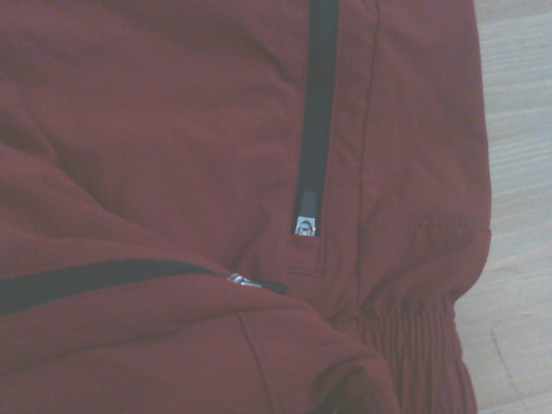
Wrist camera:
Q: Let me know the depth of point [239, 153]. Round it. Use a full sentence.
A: Looking through the camera, point [239, 153] is about 21 cm away.
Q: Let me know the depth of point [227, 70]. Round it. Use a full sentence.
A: Looking through the camera, point [227, 70] is about 22 cm away.
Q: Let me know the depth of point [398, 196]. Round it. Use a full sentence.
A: Looking through the camera, point [398, 196] is about 22 cm away.
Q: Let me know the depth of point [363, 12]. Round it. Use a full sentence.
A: Looking through the camera, point [363, 12] is about 22 cm away.
